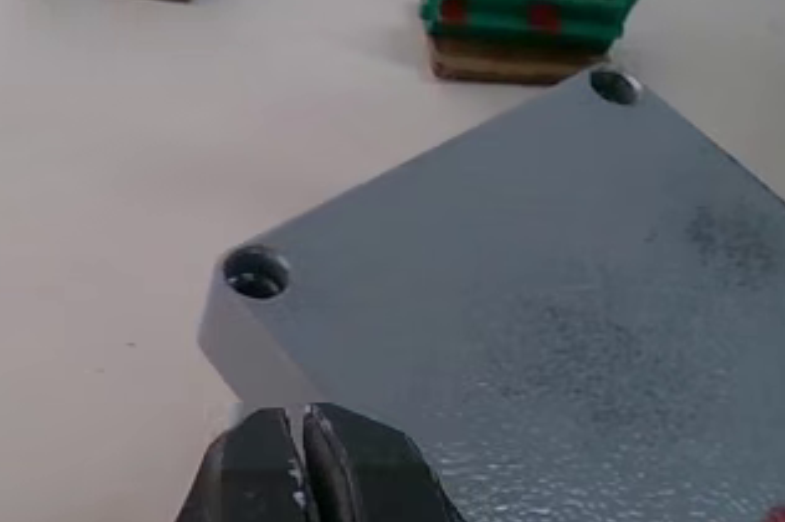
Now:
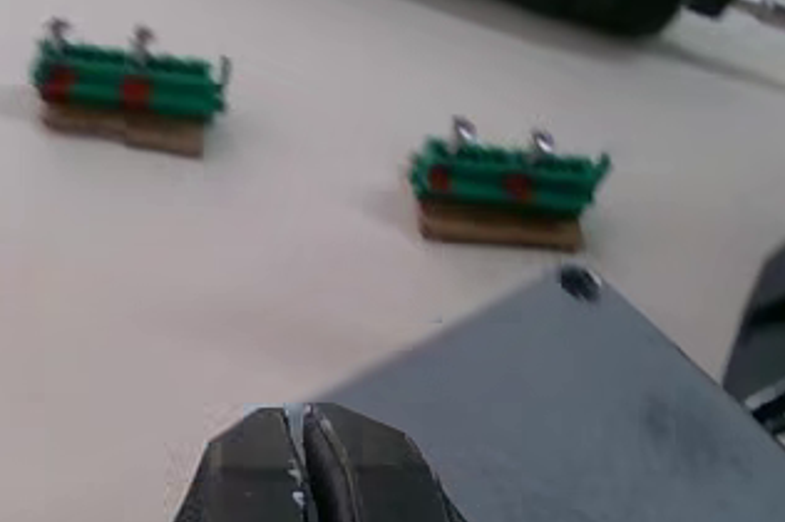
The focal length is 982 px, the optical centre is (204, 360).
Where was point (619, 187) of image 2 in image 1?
[649, 17]
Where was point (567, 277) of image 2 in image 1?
[599, 81]
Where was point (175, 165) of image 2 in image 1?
[162, 9]
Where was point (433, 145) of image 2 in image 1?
out of view
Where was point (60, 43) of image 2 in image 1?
out of view
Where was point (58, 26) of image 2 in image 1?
out of view
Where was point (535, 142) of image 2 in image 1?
out of view
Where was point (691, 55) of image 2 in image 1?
out of view
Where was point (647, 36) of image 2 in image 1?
out of view
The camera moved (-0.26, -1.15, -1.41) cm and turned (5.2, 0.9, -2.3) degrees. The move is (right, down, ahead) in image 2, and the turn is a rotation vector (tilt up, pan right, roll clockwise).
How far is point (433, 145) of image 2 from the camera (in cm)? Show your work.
Same point in image 1: out of view, so can't triangulate
Estimated depth ≈ 23.2 cm
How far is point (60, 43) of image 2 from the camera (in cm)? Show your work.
Same point in image 1: out of view, so can't triangulate
Estimated depth ≈ 23.3 cm
